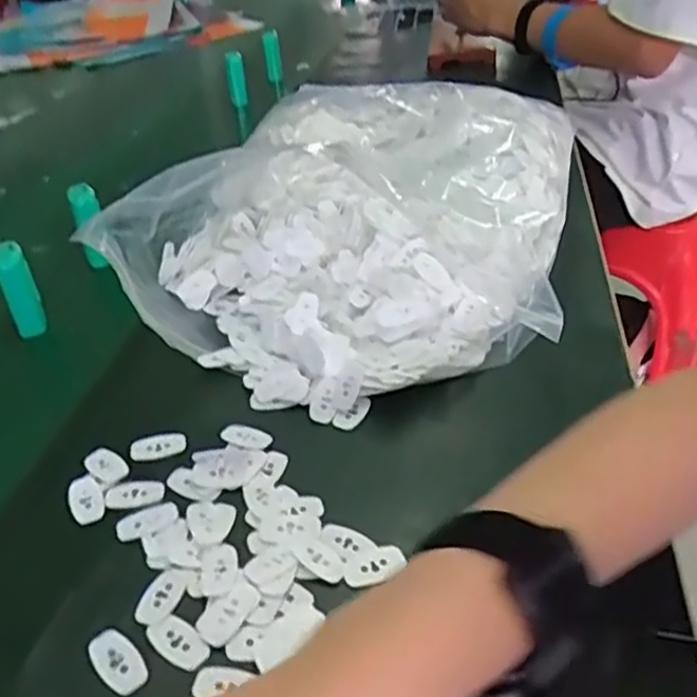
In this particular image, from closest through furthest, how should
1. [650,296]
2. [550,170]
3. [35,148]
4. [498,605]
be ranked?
[498,605], [550,170], [35,148], [650,296]

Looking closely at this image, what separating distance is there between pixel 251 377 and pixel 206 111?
1.07 metres

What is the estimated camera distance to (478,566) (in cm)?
23.4

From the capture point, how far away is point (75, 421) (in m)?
0.43

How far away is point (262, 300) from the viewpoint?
52.7cm

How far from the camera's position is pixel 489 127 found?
2.070ft

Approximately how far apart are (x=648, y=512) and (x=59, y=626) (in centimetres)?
26.7

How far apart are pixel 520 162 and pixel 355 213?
148 mm

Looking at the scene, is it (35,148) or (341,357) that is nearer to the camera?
(341,357)

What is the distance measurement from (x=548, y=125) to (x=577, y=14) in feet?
0.89

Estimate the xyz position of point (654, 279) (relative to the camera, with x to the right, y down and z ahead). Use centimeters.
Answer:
(46.8, -10.6, 113.0)

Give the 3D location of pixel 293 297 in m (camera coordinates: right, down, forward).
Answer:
(-0.039, -0.036, 0.524)

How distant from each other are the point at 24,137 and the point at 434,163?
461 mm

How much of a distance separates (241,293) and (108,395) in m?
0.14

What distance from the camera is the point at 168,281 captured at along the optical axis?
578 millimetres

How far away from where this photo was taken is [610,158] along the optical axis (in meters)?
1.06

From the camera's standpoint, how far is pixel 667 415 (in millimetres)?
302

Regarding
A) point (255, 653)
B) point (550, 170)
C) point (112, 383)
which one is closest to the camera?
point (255, 653)

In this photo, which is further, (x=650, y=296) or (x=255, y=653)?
(x=650, y=296)

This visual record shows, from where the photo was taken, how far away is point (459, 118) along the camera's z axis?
65.7cm

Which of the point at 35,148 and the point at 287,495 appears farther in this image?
the point at 35,148

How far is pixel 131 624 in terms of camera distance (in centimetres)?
33.0

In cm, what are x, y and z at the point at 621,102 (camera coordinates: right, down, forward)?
(37.8, -34.0, 102.3)
